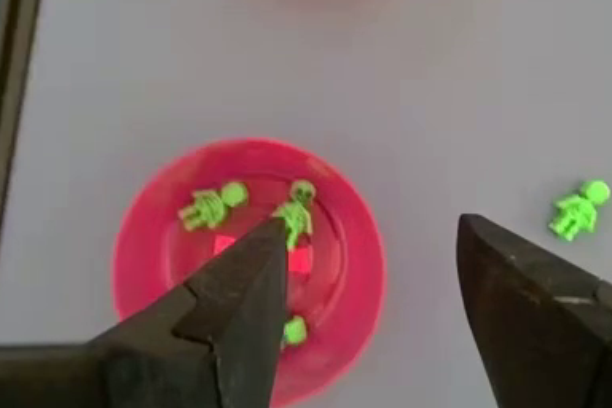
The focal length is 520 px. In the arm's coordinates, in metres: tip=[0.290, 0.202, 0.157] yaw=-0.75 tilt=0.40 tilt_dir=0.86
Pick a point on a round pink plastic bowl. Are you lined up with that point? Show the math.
Round pink plastic bowl: at (348, 251)
Spot straight below the gripper: (348, 213)
Gap right in the picture ≈ 0.001 m
Gap up in the picture ≈ -0.020 m
Picture right, in the arm's axes = (cos(yaw), sin(yaw)) = (cos(-0.75), sin(-0.75)) = (0.732, -0.682)
Picture up, in the arm's axes = (-sin(yaw), cos(yaw)) = (0.682, 0.732)
Move = gap right × picture right + gap up × picture up = 0.001 × (0.732, -0.682) + (-0.020) × (0.682, 0.732) = (-0.013, -0.015) m
Target = tip + move = (0.290, 0.202) + (-0.013, -0.015) = (0.277, 0.187) m
Distance to move = √((-0.013)² + (-0.015)²) = 0.01985 m
Lined up (within 0.02 m)? 0.01985 < 0.02, so yes
